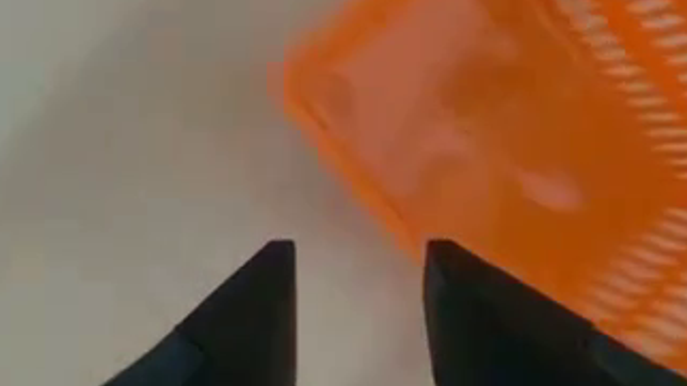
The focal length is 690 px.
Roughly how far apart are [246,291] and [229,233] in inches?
5.75

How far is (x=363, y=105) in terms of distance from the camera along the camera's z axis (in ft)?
0.77

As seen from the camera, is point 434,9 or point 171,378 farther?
point 434,9

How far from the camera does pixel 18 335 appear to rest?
214mm

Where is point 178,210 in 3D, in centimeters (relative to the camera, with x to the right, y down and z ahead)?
(-5.5, 0.6, 22.4)

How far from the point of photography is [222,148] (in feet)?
0.74

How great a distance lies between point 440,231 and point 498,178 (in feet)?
0.09

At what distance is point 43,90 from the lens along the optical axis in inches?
8.22

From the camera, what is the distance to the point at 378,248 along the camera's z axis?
0.24 metres

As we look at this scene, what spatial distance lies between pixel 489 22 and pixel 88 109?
5.52 inches

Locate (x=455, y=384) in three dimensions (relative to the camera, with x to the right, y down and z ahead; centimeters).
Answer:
(1.4, 2.4, 9.0)

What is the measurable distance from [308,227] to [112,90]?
3.15 inches

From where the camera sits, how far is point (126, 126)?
0.22 m

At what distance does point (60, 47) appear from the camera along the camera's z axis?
0.21 metres

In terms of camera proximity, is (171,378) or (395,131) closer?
(171,378)

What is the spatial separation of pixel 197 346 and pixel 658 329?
0.21 metres

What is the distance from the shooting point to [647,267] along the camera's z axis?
254 millimetres

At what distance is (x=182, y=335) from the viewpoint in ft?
0.24

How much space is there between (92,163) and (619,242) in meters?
0.19

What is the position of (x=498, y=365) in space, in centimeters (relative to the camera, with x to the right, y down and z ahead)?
(1.7, 1.9, 7.7)
